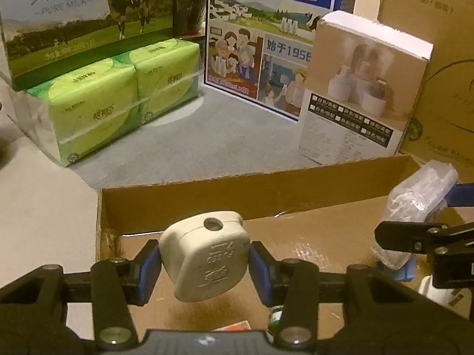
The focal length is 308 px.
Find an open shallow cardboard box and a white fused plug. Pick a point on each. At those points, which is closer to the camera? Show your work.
Open shallow cardboard box: pixel (256, 196), depth ≈ 28.0 cm
White fused plug: pixel (208, 256), depth ≈ 13.2 cm
Compare the depths: 13.2 < 28.0
Closer to the camera: white fused plug
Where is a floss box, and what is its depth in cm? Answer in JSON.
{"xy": [416, 200], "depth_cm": 15.5}
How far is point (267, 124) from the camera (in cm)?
44.7
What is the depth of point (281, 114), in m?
0.47
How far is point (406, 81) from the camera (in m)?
0.25
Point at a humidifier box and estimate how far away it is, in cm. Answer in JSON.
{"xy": [363, 84], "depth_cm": 28.9}
